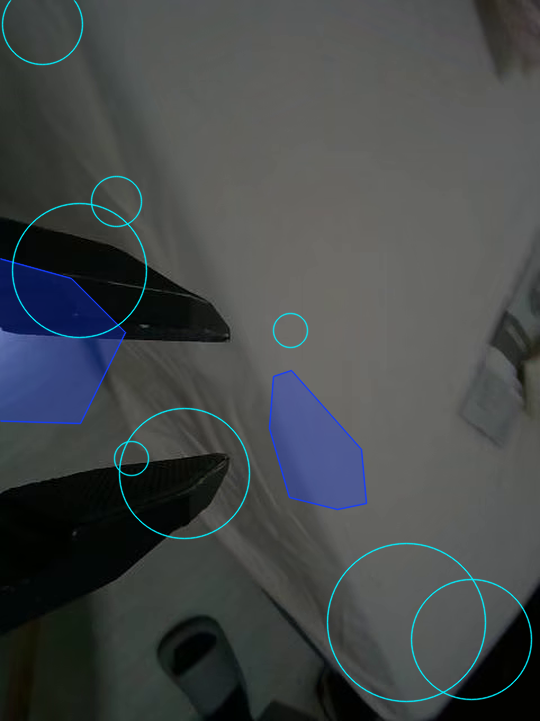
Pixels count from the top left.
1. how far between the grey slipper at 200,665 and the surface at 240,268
85.1 centimetres.
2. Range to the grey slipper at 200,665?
84.2 centimetres.
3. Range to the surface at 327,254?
30.3 centimetres.
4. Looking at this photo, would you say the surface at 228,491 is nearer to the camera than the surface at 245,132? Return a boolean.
False
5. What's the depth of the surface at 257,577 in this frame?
54.1 centimetres.
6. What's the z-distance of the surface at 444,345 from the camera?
41.4 centimetres.
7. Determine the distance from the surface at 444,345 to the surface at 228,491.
24.7 centimetres.
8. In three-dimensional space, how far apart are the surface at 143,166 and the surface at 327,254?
12.5 centimetres.
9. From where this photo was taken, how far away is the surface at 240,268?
27.4 centimetres.
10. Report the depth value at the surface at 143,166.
24.6 centimetres.
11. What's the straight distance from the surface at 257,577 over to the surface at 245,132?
48.2 centimetres.
